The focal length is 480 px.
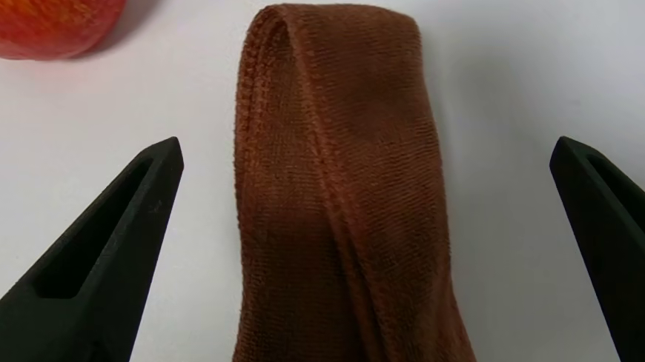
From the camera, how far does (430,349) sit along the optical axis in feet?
0.43

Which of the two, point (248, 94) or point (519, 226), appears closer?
point (248, 94)

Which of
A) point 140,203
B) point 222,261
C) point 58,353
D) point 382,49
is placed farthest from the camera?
point 222,261

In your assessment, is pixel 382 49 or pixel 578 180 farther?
pixel 382 49

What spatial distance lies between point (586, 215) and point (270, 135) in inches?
3.22

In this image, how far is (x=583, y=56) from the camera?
0.755 feet

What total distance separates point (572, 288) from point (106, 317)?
7.28 inches

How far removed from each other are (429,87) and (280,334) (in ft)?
0.46

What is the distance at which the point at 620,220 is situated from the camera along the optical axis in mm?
96

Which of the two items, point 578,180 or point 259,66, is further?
point 259,66

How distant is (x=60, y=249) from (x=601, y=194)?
10.9 centimetres

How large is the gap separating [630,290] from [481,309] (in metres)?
0.11

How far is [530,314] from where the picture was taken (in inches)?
7.77

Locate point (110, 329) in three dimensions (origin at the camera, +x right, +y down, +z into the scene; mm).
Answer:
(-37, 26, 85)

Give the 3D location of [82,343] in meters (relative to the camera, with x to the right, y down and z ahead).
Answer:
(-0.037, 0.025, 0.075)

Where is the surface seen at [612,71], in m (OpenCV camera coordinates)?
(0.138, -0.052, 0.228)

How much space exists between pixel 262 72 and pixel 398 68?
0.04 metres

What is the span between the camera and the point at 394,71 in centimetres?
15.2

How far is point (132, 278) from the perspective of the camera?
0.315 feet

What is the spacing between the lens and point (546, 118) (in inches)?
8.70

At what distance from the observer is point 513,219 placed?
208mm

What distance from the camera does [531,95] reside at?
0.22 meters

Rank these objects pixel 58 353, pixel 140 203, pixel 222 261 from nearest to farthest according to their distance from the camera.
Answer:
1. pixel 58 353
2. pixel 140 203
3. pixel 222 261
